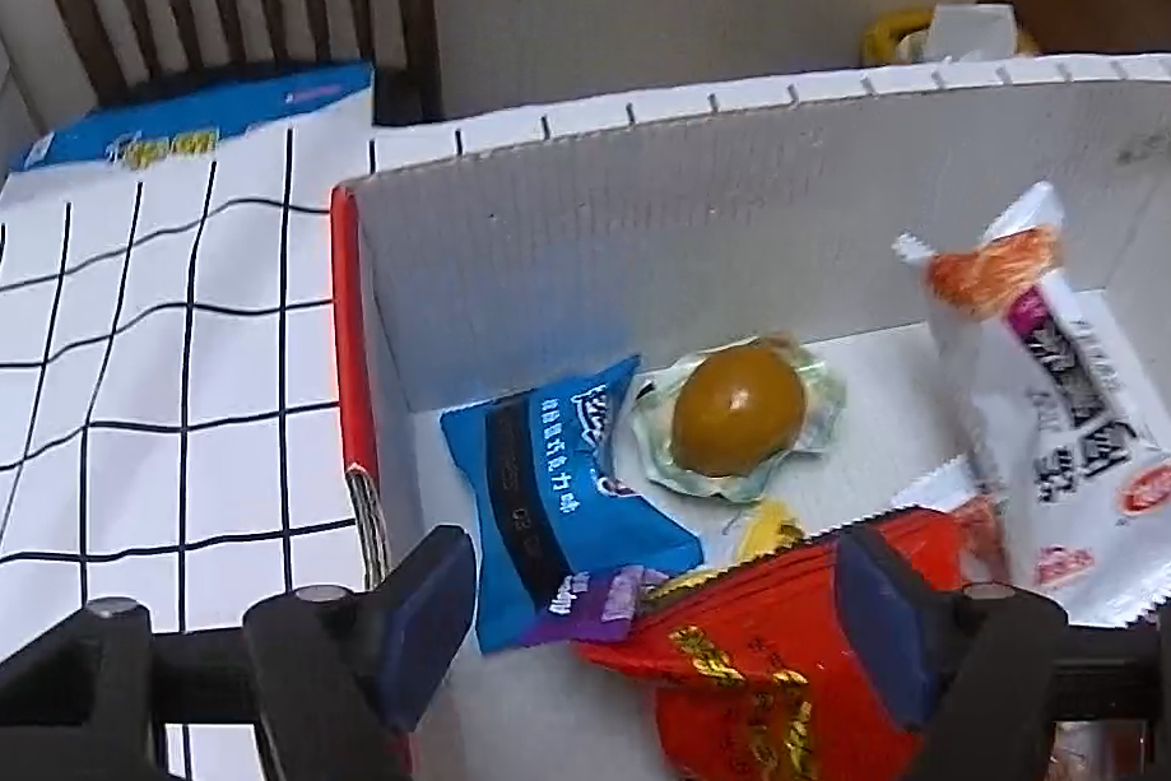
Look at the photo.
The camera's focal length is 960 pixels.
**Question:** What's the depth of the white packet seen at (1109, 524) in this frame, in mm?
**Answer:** 215 mm.

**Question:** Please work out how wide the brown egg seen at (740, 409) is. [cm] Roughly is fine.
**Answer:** 4 cm.

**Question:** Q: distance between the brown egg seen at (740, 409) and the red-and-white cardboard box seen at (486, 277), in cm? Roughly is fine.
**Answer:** 9 cm.

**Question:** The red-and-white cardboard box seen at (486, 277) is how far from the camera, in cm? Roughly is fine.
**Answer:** 27 cm.

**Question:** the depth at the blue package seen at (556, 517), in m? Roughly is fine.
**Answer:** 0.25 m.

